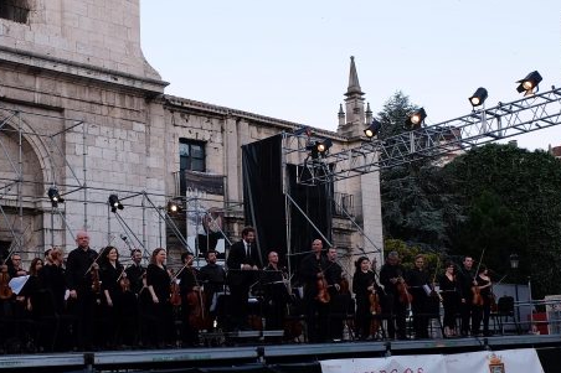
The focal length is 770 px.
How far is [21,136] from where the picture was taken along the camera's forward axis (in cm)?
2060

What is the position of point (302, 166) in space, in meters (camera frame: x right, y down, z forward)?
(0.64, -0.59, 24.33)

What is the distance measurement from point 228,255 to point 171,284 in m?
2.27

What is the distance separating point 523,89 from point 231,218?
11618 mm

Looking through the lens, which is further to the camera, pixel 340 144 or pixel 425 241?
pixel 425 241

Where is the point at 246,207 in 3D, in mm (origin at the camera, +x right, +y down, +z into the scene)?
(-1122, 697, 25130)

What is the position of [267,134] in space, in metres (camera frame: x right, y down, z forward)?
(-0.53, -1.96, 30.03)

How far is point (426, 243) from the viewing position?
44.8 m

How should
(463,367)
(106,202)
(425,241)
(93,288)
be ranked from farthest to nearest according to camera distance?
(425,241) → (106,202) → (93,288) → (463,367)

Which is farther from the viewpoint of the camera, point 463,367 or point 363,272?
point 363,272

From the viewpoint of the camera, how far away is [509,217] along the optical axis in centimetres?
4566

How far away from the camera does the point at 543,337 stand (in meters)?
12.0

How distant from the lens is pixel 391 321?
53.6 ft

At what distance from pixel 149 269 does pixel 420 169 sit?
35.0 metres

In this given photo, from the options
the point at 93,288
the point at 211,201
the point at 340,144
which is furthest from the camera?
the point at 340,144

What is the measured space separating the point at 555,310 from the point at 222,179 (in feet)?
40.6

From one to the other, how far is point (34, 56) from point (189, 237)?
758 cm

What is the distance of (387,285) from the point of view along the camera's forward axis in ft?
53.4

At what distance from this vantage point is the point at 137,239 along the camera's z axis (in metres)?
21.2

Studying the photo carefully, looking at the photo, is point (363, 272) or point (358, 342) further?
point (363, 272)

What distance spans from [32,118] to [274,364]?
14.9 m

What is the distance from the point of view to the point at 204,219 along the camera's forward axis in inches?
999

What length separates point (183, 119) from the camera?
2697 centimetres
